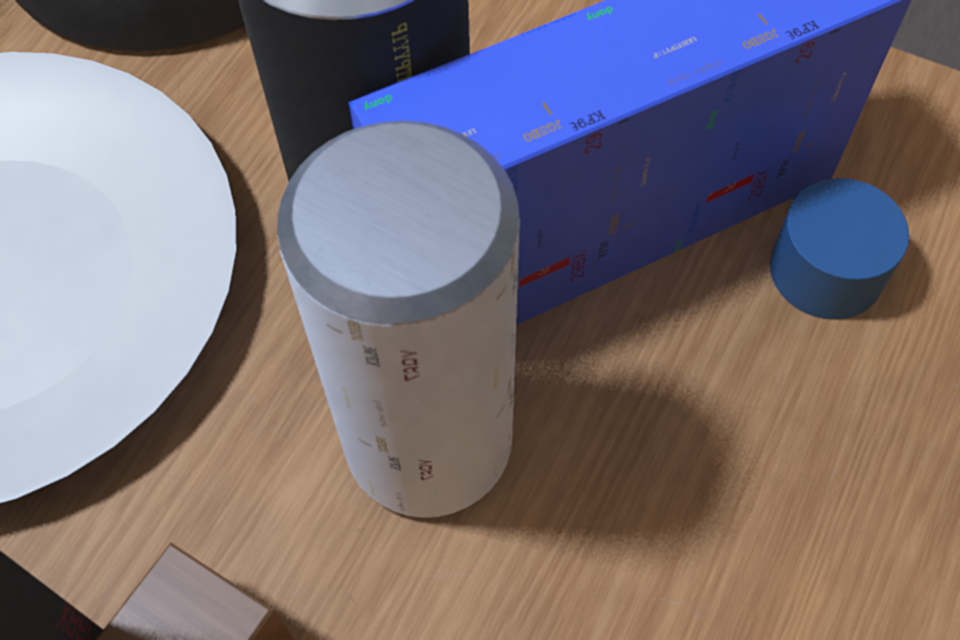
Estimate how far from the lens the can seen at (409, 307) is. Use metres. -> Roughly 0.234m
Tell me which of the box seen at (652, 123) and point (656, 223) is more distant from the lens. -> Point (656, 223)
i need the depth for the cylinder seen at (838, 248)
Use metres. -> Roughly 0.362m
